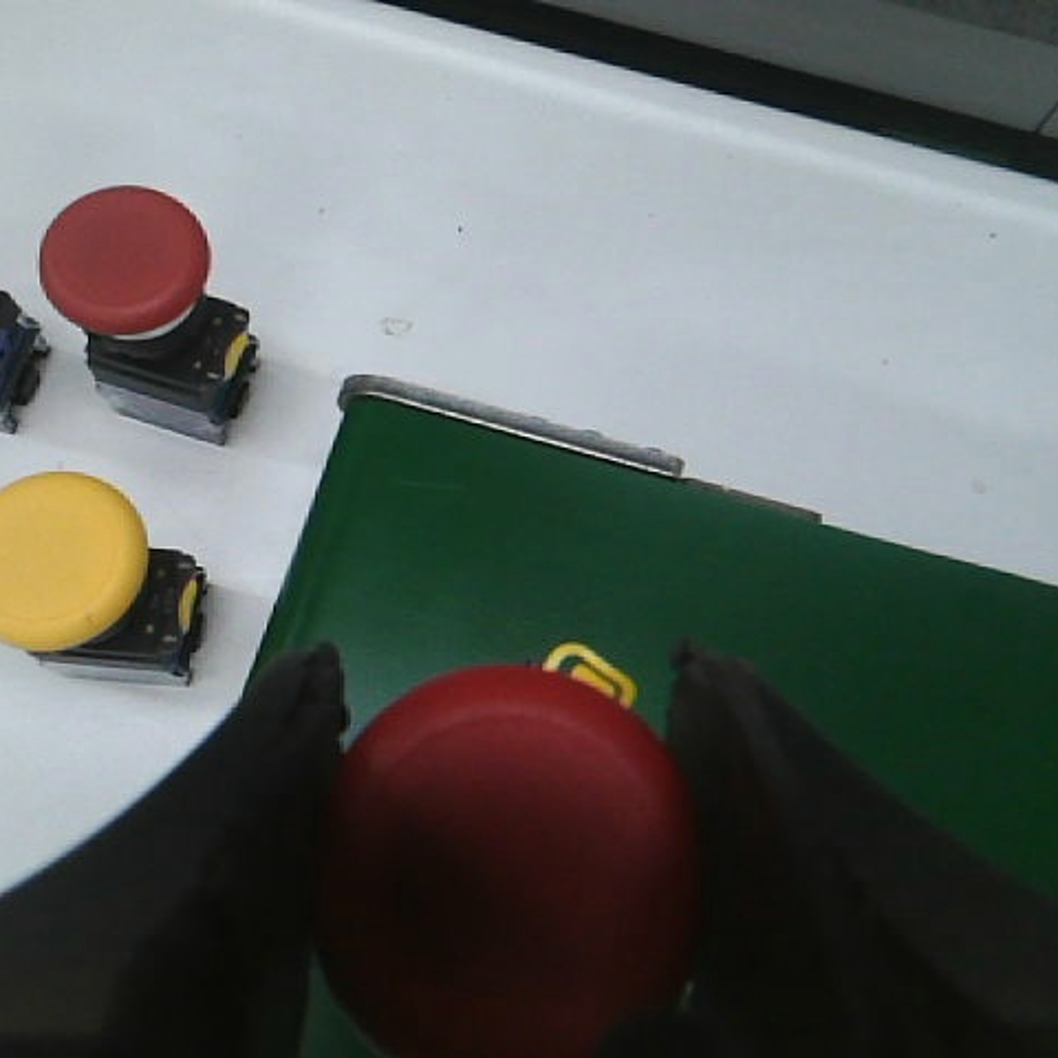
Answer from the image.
Which way should I slide the crop box to centre the yellow button seen at (54, 552), left or right?
left
Would a line sliding down from the top of the photo reach the red button seen at (126, 254) before the yellow button seen at (54, 552)?
yes
Suppose the image is rotated 180 degrees. Which of the yellow button seen at (54, 552) or the red button seen at (126, 254) would end up nearer the top edge?
the yellow button
If this photo were flipped top-to-bottom, on which side would the red button seen at (126, 254) appear, left or right?
left
